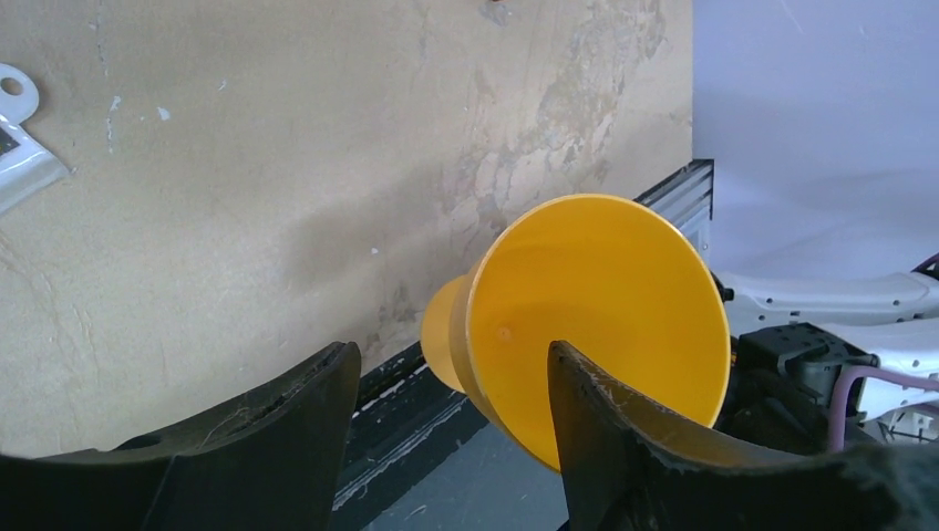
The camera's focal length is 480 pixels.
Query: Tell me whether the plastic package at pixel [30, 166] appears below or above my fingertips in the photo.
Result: above
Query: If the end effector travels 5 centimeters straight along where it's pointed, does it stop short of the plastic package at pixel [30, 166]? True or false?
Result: true
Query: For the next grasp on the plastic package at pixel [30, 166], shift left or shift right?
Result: left
